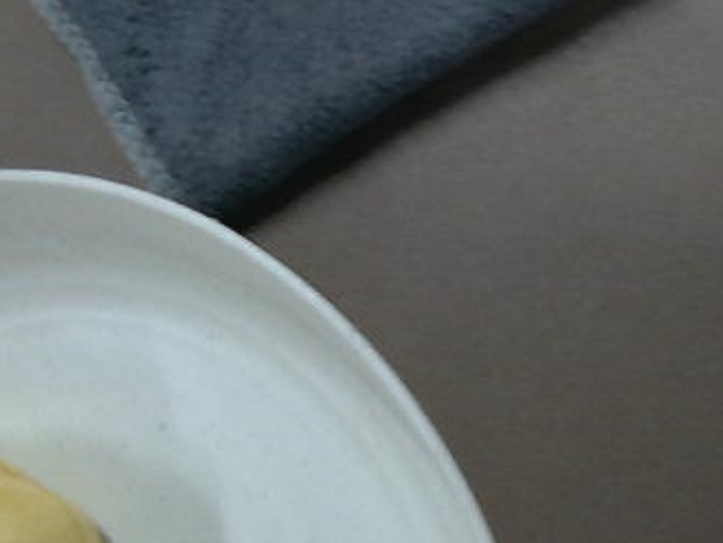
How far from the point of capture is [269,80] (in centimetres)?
22.5

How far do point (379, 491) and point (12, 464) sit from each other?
7.5cm

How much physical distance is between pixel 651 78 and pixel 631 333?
0.179 feet

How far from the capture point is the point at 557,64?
0.217m

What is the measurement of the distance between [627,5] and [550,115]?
0.029m

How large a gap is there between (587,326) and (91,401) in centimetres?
10.1

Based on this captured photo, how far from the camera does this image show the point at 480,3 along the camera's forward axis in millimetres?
212

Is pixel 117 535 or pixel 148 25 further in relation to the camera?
pixel 148 25

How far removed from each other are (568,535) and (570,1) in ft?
0.374

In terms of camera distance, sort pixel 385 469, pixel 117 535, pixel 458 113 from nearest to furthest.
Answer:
pixel 385 469
pixel 117 535
pixel 458 113

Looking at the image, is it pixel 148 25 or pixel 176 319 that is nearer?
pixel 176 319

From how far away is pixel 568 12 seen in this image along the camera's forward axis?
0.217m

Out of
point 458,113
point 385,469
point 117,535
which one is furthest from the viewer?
point 458,113

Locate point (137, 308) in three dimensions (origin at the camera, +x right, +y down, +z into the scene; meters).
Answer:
(-0.042, 0.007, 0.197)

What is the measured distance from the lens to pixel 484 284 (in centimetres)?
21.8

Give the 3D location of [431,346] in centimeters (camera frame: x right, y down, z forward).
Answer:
(1.5, 1.6, 22.0)

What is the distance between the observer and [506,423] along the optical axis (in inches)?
8.44

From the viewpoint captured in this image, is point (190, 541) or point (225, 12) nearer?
point (190, 541)

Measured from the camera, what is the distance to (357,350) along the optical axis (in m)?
0.171

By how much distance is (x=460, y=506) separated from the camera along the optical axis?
0.167m

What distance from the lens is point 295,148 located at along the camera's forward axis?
8.83 inches

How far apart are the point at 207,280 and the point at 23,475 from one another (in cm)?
5.2

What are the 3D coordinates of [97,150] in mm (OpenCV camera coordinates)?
(-62, -29, 246)
